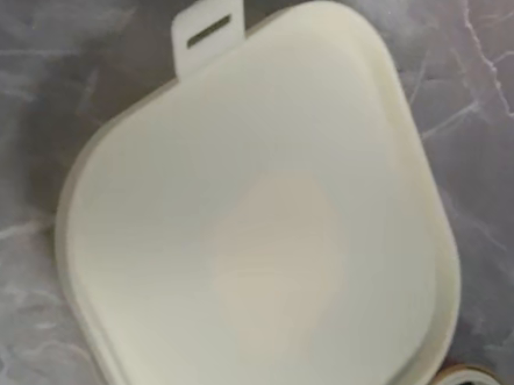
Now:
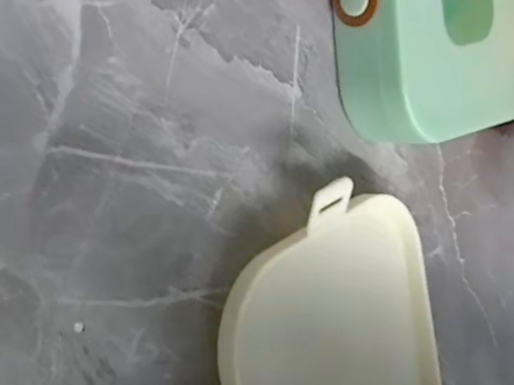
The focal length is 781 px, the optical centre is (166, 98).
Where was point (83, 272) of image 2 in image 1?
out of view
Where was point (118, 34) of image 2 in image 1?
out of view
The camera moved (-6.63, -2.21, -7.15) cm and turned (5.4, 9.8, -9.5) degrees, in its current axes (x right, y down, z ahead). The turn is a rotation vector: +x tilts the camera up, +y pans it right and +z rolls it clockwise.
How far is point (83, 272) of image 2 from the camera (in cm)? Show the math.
Same point in image 1: out of view, so can't triangulate
Depth by eye ≈ 21.8 cm
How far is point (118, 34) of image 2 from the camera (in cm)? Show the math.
Same point in image 1: out of view, so can't triangulate
Depth by eye ≈ 22.8 cm
